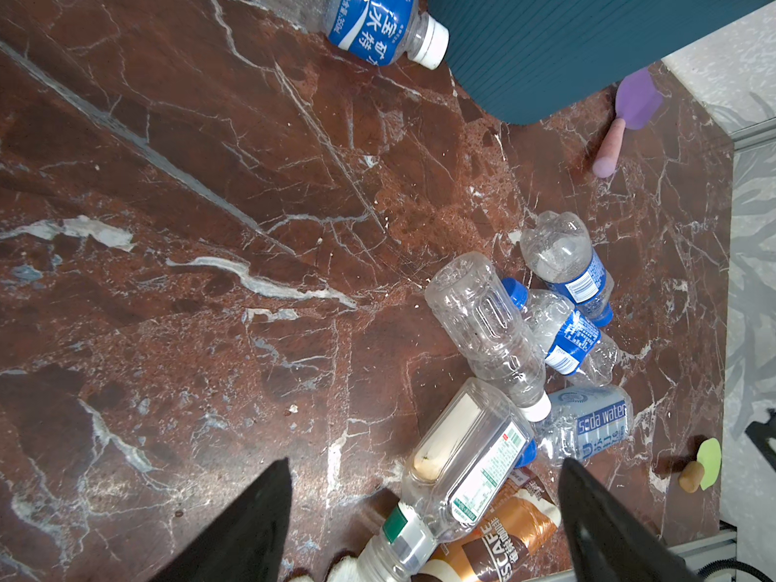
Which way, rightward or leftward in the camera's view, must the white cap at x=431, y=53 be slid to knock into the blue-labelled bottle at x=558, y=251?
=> rightward
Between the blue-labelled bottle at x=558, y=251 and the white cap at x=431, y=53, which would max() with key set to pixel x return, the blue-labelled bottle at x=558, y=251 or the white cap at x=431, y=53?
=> the blue-labelled bottle
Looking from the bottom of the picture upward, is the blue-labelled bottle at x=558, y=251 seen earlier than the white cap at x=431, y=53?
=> yes
